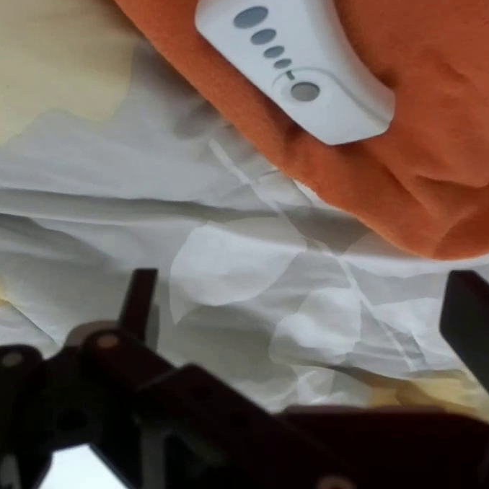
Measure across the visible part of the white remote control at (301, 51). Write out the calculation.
Actual size ≈ 5.3 cm
Edges: (263, 93), (336, 14)
Size in pixels = √((336 - 263)² + (93 - 14)²) = 108 px
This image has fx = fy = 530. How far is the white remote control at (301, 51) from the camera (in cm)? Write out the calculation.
Depth = focal length · actual size / size in pixels = 530 · 5.3 / 108 = 26.0 cm
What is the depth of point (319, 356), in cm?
56.6
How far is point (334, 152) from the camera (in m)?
0.328
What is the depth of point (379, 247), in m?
0.445
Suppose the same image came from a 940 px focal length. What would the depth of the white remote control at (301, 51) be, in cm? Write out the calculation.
Depth = focal length · actual size / size in pixels = 940 · 5.3 / 108 = 46.1 cm
